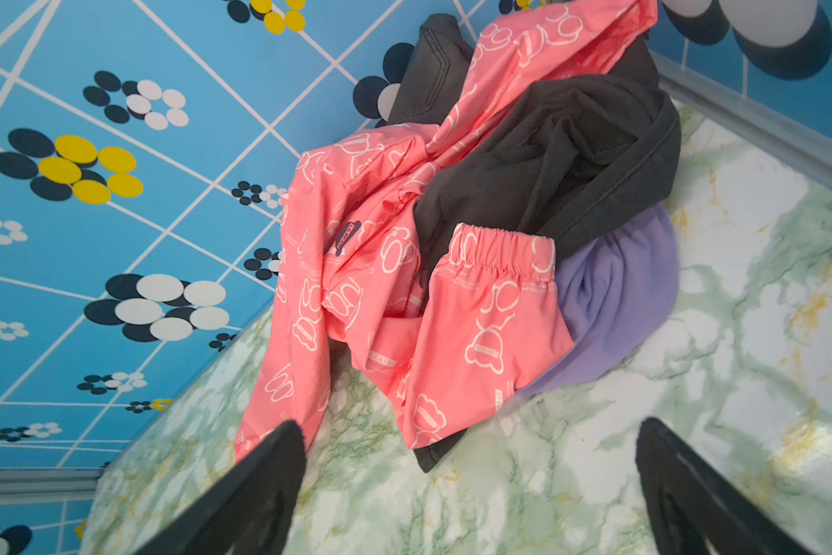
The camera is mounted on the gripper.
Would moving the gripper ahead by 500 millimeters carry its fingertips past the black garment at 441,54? Yep.
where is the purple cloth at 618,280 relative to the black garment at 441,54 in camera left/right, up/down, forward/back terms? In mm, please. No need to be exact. Right by 135 millimeters, down by 228 millimeters, back by 167 millimeters.
